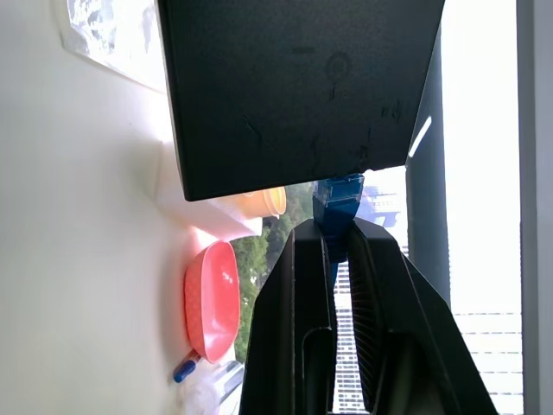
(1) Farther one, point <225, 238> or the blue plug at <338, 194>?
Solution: The more distant is point <225, 238>.
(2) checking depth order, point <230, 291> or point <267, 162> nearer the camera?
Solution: Point <267, 162> is in front.
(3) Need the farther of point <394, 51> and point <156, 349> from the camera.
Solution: That's point <156, 349>.
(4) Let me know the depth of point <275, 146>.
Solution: 7.0 centimetres from the camera.
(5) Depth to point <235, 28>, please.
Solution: The depth is 5.8 centimetres.
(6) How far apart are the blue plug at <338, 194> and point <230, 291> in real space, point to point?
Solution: ~46.5 centimetres
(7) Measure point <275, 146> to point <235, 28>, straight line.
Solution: I get 2.3 centimetres.
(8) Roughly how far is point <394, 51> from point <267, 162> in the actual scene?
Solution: The distance is about 3.3 centimetres.
